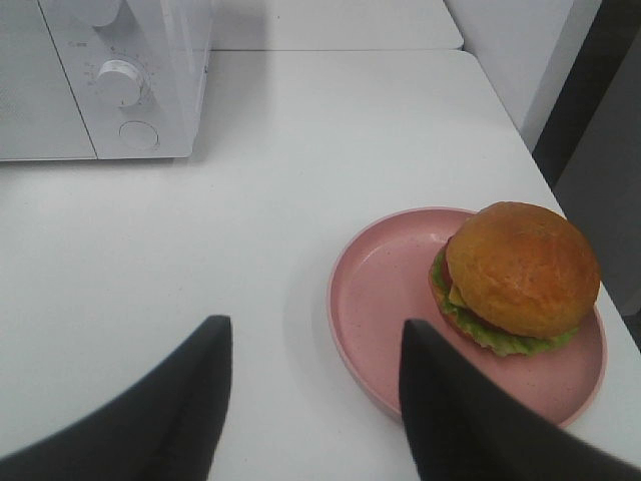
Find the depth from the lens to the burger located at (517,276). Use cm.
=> 33.2 centimetres, roughly.
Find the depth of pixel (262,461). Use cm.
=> 33.0 centimetres, roughly.
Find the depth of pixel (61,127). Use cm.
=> 46.7 centimetres, roughly.
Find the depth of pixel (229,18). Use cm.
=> 73.2 centimetres, roughly.
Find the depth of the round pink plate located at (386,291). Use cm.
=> 41.2 centimetres, roughly.
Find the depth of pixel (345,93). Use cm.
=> 61.6 centimetres, roughly.
